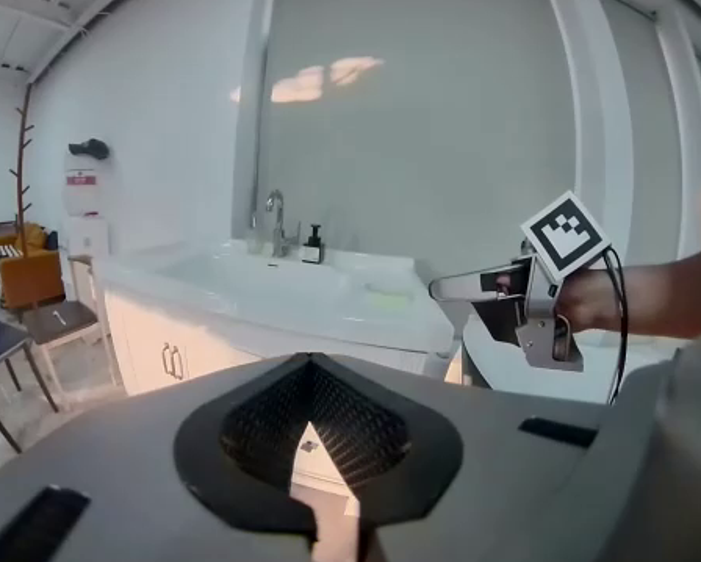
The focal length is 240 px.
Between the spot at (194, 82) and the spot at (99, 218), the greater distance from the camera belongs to the spot at (99, 218).
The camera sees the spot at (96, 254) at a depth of 40.1 inches.
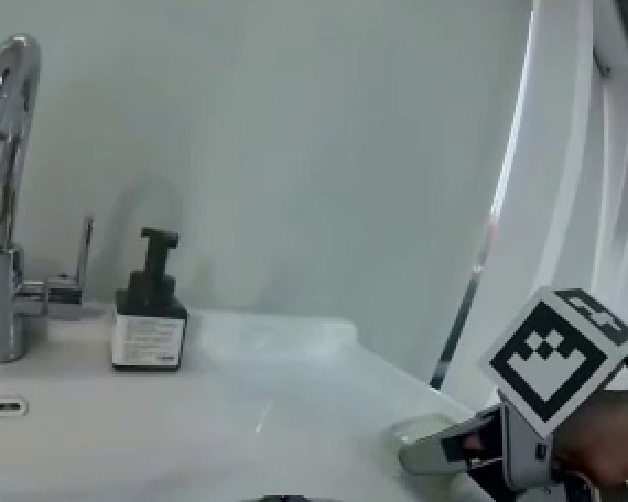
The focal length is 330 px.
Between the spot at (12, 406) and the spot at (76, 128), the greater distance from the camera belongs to the spot at (76, 128).
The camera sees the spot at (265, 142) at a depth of 24.0 inches.
